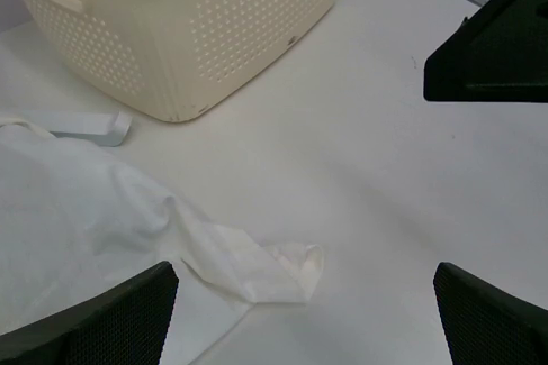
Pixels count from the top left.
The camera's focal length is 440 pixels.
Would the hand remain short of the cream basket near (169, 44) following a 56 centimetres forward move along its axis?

No

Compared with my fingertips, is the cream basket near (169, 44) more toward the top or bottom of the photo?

Top

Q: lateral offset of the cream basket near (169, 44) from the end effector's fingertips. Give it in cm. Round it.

left by 13

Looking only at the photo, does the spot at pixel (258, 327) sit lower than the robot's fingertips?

Yes

